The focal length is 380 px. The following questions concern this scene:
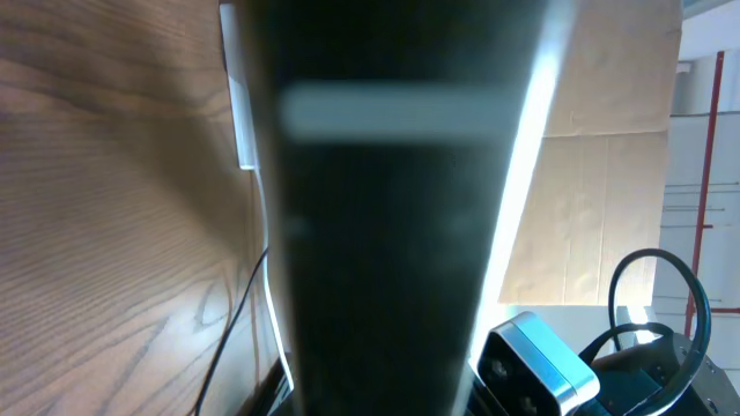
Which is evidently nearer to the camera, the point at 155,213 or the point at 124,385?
the point at 124,385

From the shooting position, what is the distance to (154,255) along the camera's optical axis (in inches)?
13.31

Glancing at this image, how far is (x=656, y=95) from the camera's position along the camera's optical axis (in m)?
0.791

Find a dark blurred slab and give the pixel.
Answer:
(393, 208)

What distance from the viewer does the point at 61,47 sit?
25.3 centimetres

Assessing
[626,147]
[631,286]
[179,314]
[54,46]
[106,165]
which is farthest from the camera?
[631,286]

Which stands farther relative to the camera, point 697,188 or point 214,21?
point 697,188

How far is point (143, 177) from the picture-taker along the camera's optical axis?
1.073 ft

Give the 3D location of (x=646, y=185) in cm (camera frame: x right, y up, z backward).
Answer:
(61.1, 5.2, -83.1)

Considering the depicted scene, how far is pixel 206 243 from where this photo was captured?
1.390 feet

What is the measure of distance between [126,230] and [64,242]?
5.6cm

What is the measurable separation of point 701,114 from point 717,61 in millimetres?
353

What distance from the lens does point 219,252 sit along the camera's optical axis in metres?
0.449

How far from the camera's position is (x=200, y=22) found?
421 millimetres

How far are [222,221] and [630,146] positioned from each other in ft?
2.789

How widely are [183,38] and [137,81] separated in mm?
95

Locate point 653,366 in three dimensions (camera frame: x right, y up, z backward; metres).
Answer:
(0.149, -0.084, -0.197)

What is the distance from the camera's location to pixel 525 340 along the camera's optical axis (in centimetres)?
16.0
